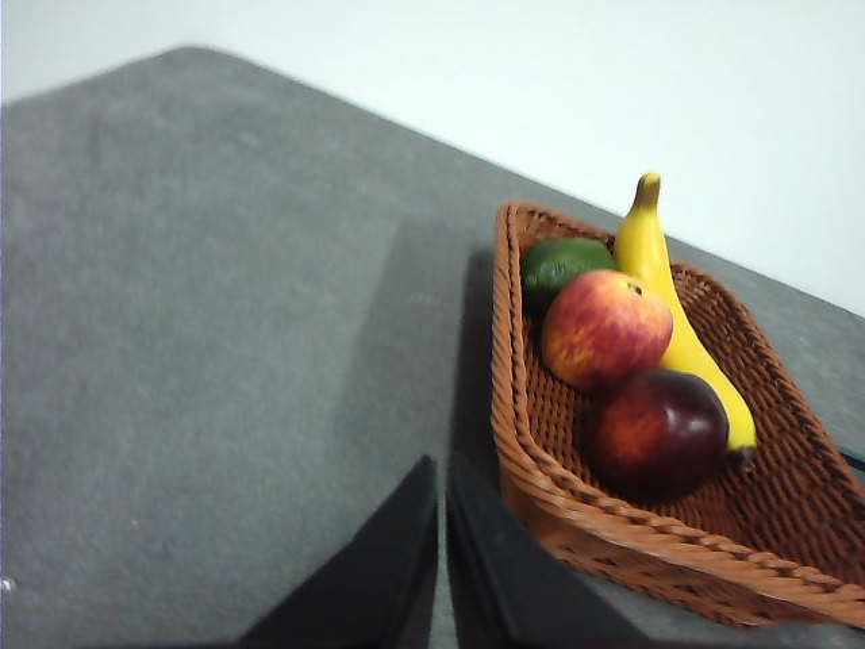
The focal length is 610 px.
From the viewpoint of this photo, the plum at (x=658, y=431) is 28.0 centimetres away.
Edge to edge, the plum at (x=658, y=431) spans 6.6 centimetres.
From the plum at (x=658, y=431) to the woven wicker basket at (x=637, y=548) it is 7.4 centimetres.
